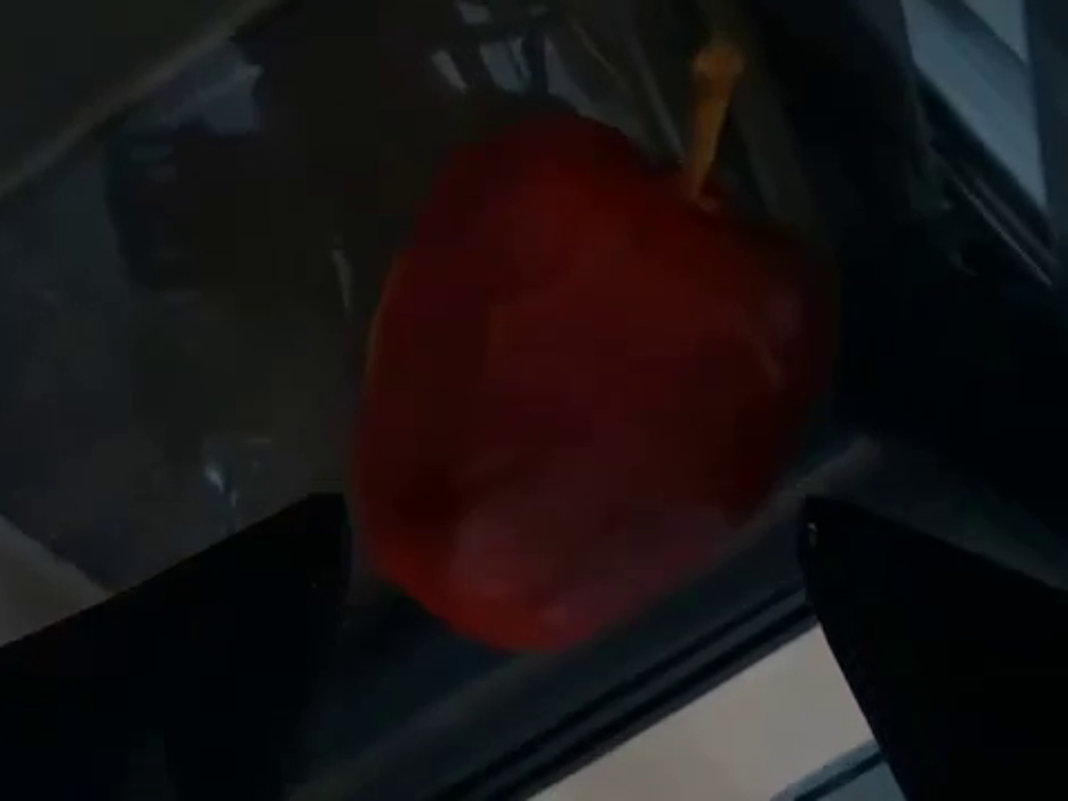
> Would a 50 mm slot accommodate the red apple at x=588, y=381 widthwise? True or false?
false
